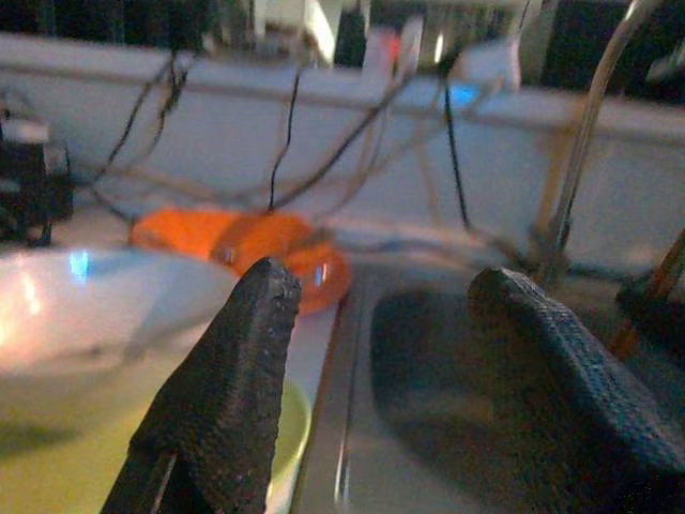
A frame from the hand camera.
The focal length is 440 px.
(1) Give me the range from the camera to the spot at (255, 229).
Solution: The depth is 19.4 in.
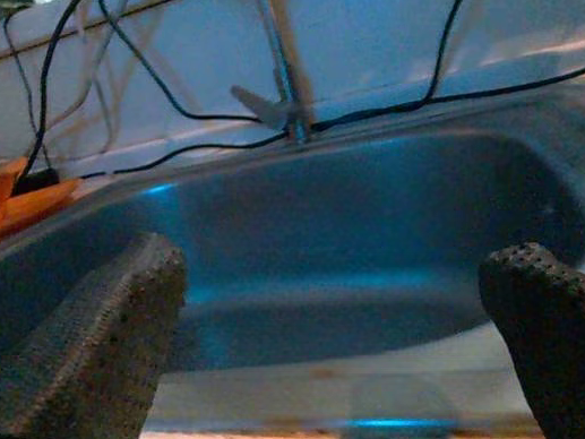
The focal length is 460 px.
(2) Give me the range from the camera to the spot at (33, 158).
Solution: The depth is 24.7 in.
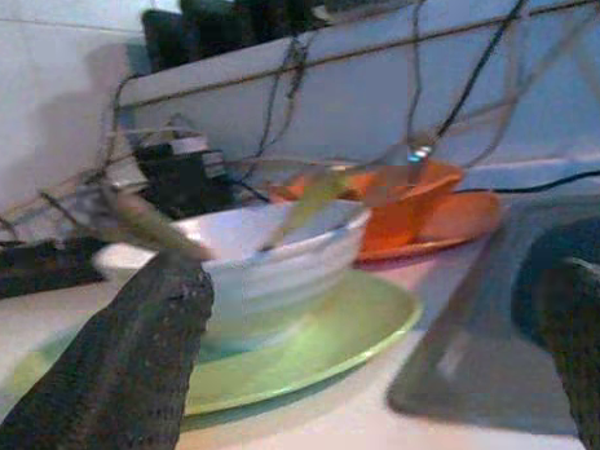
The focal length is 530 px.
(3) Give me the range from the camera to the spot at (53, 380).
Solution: The depth is 2.6 in.
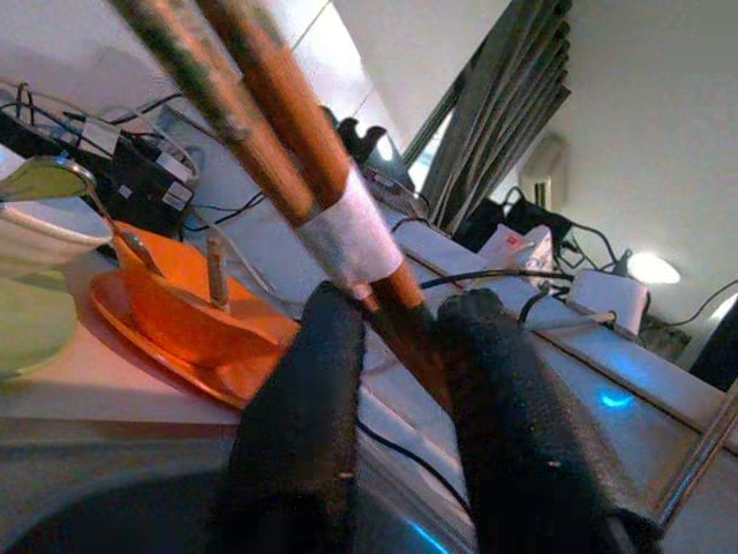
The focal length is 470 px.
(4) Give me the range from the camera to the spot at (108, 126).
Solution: The depth is 25.1 in.
